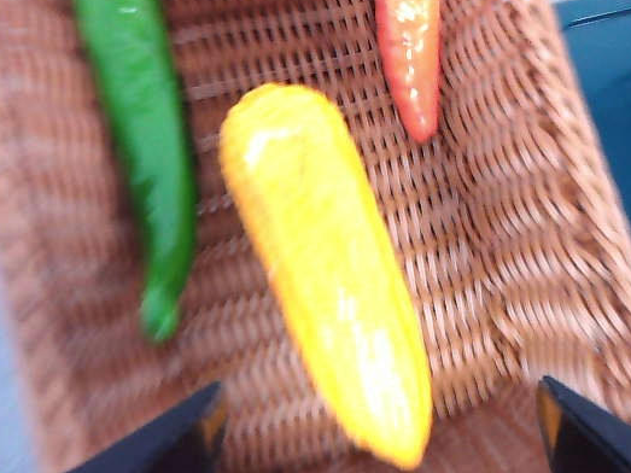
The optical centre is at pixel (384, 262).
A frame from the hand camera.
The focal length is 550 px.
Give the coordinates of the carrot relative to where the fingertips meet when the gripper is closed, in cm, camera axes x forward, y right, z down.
(10.1, 0.9, -11.8)

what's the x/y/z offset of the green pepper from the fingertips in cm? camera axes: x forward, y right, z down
(8.3, -9.2, -7.5)

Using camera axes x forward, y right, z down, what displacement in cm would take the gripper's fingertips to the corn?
(6.6, -2.0, -2.5)

